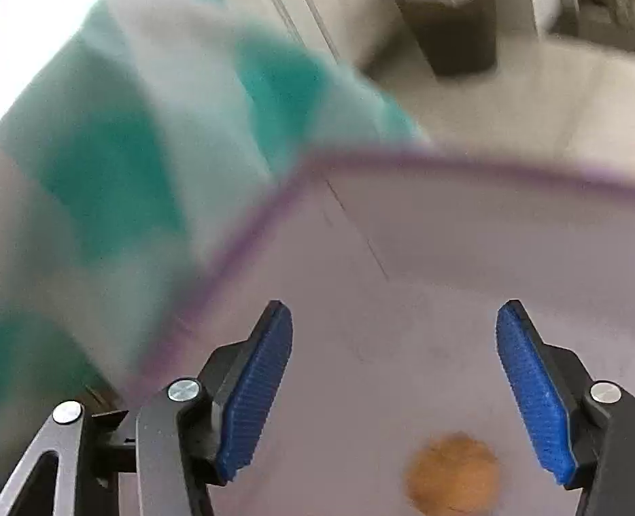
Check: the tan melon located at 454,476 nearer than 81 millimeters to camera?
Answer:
no
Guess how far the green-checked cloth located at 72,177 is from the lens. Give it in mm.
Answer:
about 135 millimeters
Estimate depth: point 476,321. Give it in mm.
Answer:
about 232 millimeters
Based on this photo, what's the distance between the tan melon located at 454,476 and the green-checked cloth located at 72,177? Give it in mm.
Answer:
about 214 millimeters
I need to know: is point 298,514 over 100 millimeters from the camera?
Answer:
yes
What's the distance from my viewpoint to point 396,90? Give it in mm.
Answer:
about 1035 millimeters
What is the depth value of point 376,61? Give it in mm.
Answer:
about 1045 millimeters
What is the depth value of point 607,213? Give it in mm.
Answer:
about 155 millimeters
